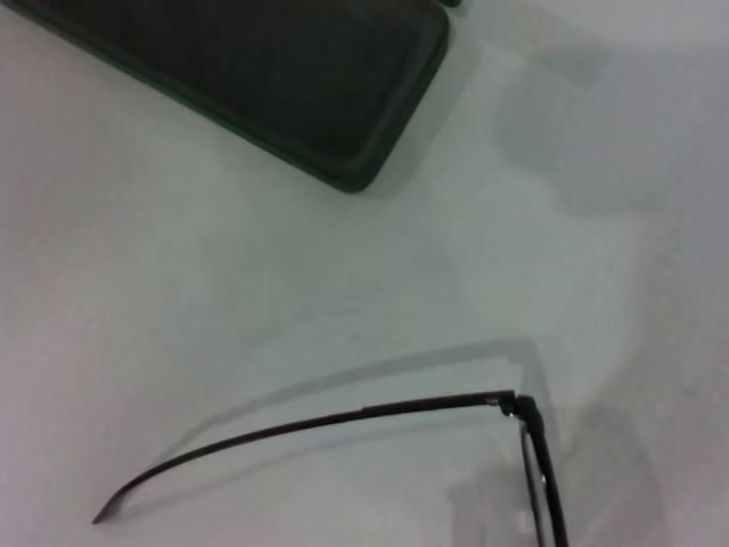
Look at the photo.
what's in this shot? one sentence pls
A pair of dark-framed glasses, partly out of frame, lies below a dark rounded-corner rectangular object on a pale surface.
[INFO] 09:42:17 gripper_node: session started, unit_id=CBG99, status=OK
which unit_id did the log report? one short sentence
The log reported unit_id CBG99.
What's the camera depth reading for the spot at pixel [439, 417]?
~20.2 centimetres.
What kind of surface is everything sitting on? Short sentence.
It's a plain, pale grey-white surface.
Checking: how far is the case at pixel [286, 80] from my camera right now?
~21.1 centimetres.
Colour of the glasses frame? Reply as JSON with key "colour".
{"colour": "black"}
